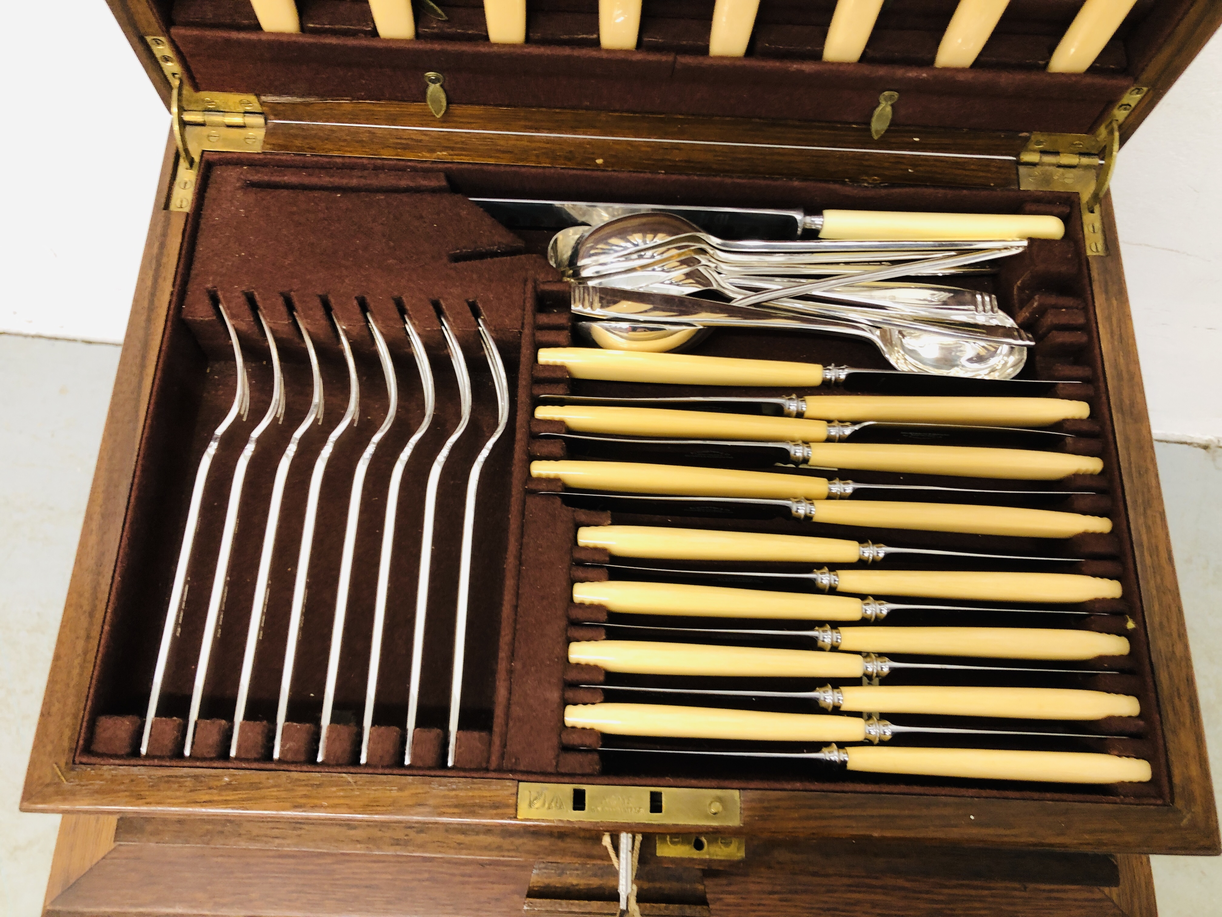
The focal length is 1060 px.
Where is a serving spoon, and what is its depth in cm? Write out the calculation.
Pixel: (704, 314)
Edges: (572, 307), (1023, 358)
Size in the image = sqrt((1023 - 572)^2 + (358 - 307)^2) = 454 px
Physical size: about 20.8 cm
Distance from the camera = focal length * physical size / size in the image = 1060 * 20.8 / 454 = 48.6 cm
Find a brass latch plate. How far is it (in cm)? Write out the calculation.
Pixel: (628, 804)
Edges: (518, 801), (741, 808)
Size in the image = sqrt((741 - 518)^2 + (808 - 801)^2) = 223 px
Physical size: about 8.4 cm
Distance from the camera = focal length * physical size / size in the image = 1060 * 8.4 / 223 = 39.9 cm
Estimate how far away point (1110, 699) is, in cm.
42.5
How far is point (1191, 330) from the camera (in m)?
0.67
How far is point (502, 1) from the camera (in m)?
0.45
